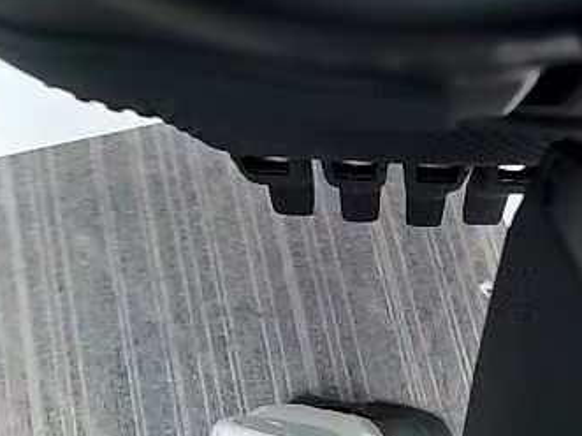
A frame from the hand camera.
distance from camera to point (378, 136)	7.9 centimeters
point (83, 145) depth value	74.3 centimeters
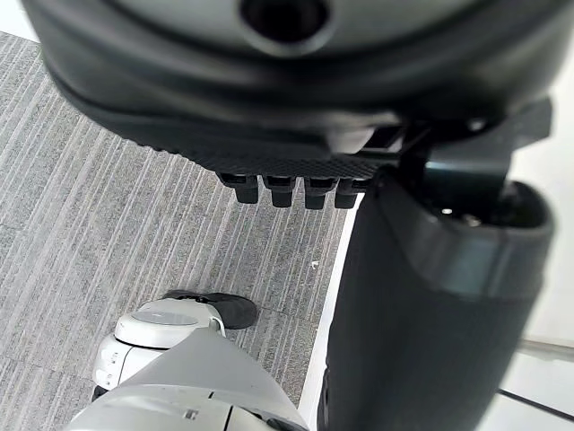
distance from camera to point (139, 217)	58.6 centimeters
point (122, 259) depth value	57.2 centimeters
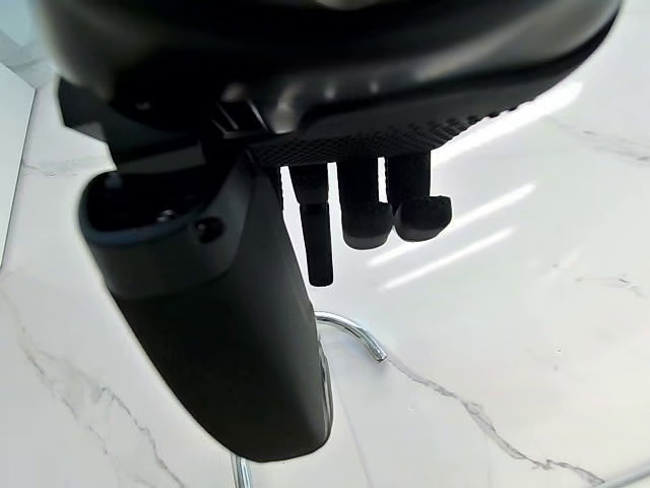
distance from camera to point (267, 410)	6.5 centimeters
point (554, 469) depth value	33.4 centimeters
